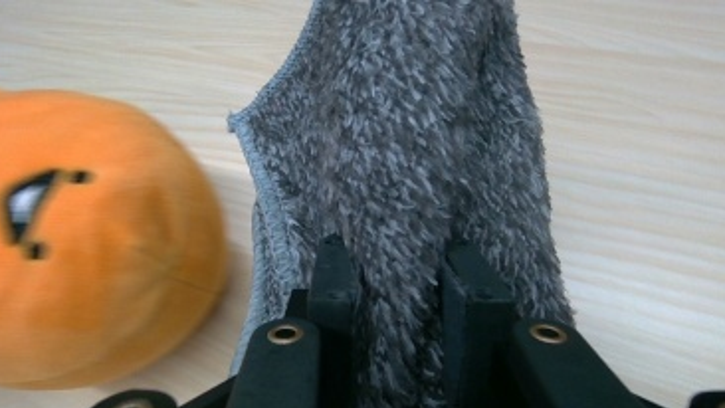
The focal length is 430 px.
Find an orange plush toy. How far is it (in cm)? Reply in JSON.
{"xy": [84, 250], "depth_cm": 14.8}
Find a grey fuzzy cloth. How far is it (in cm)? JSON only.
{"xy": [387, 131], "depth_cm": 9.2}
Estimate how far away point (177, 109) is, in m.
0.315
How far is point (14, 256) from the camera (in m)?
0.144
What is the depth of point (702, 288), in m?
0.188
